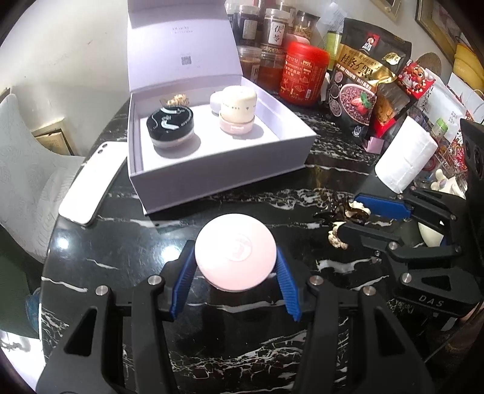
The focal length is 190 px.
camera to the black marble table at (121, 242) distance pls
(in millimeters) 165 mm
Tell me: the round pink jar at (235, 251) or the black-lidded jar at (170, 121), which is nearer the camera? The round pink jar
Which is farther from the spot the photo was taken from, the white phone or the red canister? The red canister
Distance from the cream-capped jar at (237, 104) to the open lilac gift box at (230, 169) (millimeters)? 110 mm
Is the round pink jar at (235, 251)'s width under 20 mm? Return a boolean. False
